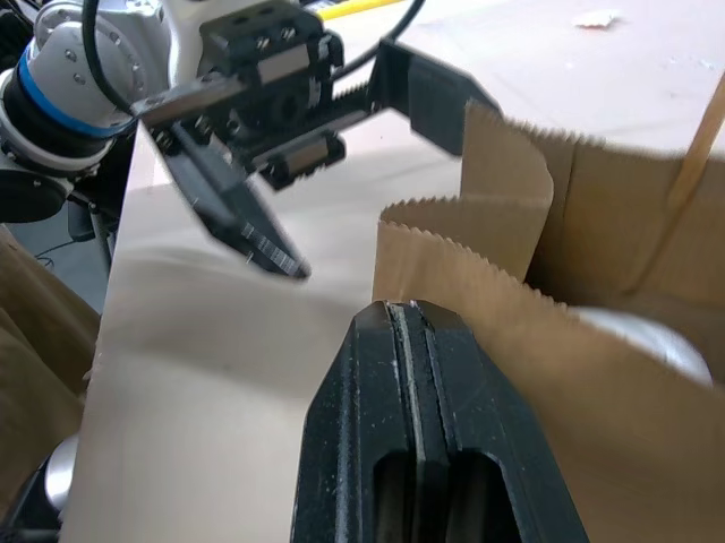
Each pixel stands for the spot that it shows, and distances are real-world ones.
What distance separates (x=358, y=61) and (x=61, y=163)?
0.687 feet

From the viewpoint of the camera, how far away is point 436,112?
0.618ft

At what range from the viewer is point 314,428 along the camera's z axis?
0.200 feet

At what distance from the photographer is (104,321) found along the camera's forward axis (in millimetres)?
297

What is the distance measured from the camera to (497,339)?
0.275 ft

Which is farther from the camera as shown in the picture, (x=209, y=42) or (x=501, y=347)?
(x=209, y=42)

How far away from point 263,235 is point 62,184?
246 millimetres

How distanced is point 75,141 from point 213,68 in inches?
6.15

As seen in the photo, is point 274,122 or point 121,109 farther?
point 121,109

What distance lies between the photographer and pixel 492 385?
0.218 ft

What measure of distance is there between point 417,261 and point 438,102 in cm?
11.2

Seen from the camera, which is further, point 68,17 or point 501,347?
point 68,17

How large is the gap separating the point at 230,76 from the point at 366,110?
0.208 feet

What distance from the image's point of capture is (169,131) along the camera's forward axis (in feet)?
0.490

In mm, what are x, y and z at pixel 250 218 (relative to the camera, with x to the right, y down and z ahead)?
(-33, -16, 138)

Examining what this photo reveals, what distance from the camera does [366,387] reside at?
62mm

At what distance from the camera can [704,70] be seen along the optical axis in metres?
0.364

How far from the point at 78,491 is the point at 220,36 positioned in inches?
8.62

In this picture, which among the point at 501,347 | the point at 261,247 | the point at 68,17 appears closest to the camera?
the point at 501,347

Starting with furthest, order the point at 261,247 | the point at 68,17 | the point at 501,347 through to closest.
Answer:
1. the point at 68,17
2. the point at 261,247
3. the point at 501,347

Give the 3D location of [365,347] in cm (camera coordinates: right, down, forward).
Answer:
(0.1, 1.2, 7.0)

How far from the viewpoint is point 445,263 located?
0.092 m

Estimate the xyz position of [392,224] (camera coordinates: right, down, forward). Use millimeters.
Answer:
(8, -10, 101)
